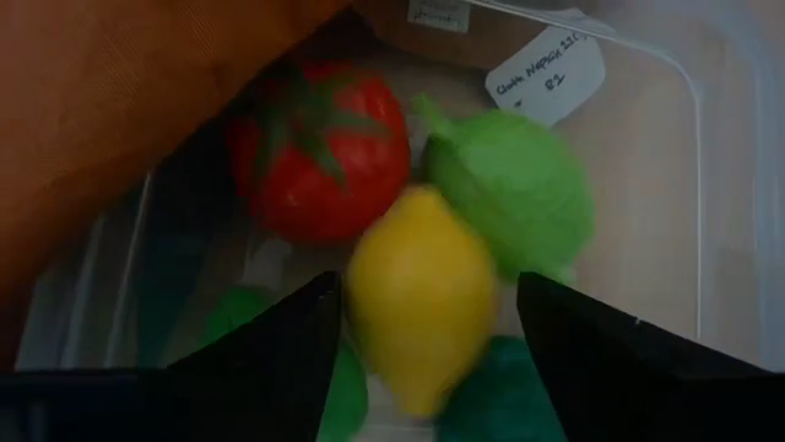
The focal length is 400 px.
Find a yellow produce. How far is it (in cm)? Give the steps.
Pixel: (421, 278)
Endpoints: (364, 236), (474, 361)
Size in pixels = √((474 - 364)² + (361 - 236)²) = 167 px
True size ≈ 4.9 cm
Distance from the camera = focal length × true size / size in pixels = 400 × 4.9 / 167 = 11.7 cm
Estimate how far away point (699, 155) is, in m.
0.192
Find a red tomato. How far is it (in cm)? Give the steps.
Pixel: (317, 209)
Endpoints: (250, 205), (398, 107)
Size in pixels = √((398 - 250)² + (205 - 107)²) = 178 px
True size ≈ 5.1 cm
Distance from the camera = focal length × true size / size in pixels = 400 × 5.1 / 178 = 11.5 cm
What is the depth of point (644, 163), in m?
0.184
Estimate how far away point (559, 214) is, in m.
0.120
